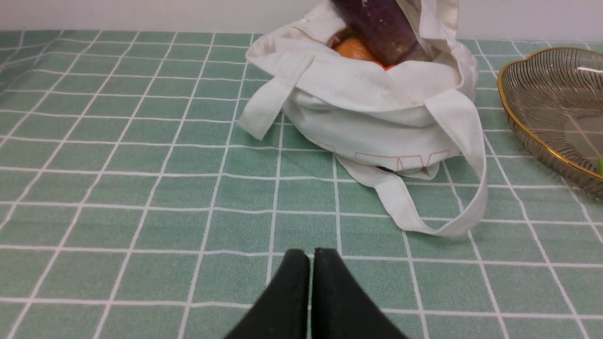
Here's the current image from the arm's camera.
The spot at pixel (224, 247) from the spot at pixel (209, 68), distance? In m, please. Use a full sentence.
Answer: Measured in 3D, the distance from the spot at pixel (224, 247) to the spot at pixel (209, 68) is 0.257 metres.
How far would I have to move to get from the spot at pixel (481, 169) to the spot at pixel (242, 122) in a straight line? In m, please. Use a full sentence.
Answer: Taking depth into account, the spot at pixel (481, 169) and the spot at pixel (242, 122) are 0.187 metres apart.
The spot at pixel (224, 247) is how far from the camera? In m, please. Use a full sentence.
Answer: The distance between the lens and the spot at pixel (224, 247) is 0.291 metres.
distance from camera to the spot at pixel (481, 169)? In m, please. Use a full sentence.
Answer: The distance between the camera and the spot at pixel (481, 169) comes out to 0.276 metres.
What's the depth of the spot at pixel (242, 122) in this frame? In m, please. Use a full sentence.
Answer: Measured from the camera, the spot at pixel (242, 122) is 0.353 metres away.
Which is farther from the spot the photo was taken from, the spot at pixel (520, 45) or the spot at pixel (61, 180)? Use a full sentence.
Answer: Given the spot at pixel (520, 45) and the spot at pixel (61, 180), the farther one from the lens is the spot at pixel (520, 45).
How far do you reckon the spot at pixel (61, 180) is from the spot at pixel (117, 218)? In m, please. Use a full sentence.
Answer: A straight line from the spot at pixel (61, 180) to the spot at pixel (117, 218) would be 0.069 metres long.
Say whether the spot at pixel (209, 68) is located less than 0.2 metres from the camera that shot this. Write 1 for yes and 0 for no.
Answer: 0
